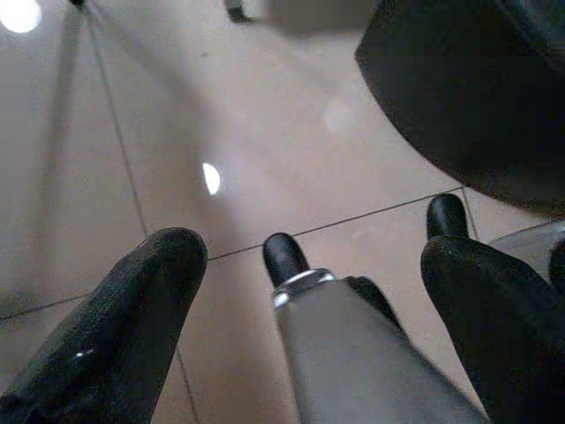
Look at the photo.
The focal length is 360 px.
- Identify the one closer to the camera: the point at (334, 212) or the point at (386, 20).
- the point at (386, 20)
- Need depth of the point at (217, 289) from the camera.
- about 619mm
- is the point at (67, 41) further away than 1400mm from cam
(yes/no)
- no
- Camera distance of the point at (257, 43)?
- about 645mm
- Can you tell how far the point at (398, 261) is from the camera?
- about 642mm
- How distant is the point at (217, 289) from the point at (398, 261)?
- about 322mm
